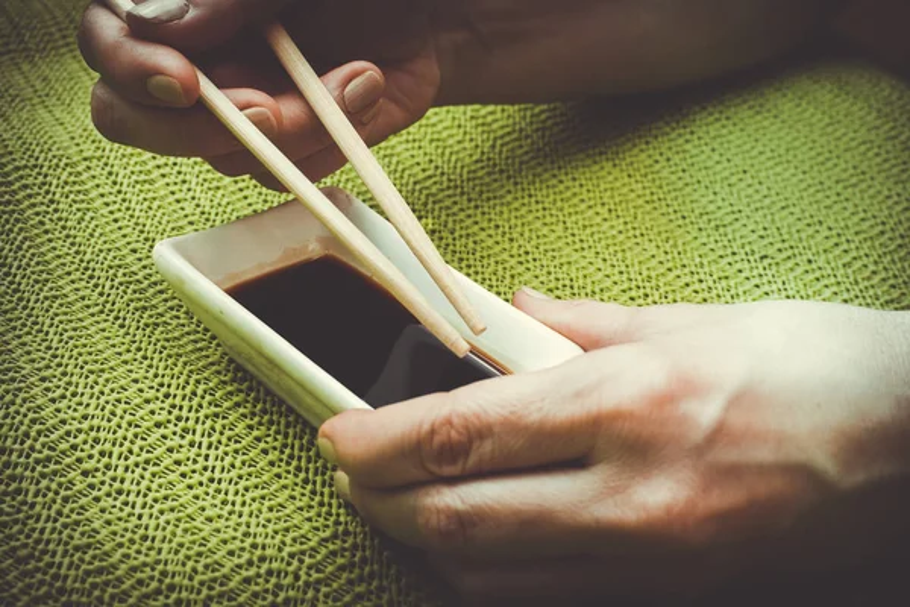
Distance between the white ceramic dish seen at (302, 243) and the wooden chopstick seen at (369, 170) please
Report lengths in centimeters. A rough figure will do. They're about 3 cm apart.
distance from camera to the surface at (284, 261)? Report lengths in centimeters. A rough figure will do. Maybe 34 cm.
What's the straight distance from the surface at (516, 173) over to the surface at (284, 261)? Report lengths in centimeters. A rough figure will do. Looks like 9 cm.
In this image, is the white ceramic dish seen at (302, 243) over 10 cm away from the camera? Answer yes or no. yes
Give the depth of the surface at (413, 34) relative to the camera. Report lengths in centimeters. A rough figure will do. Estimated at 40 cm.
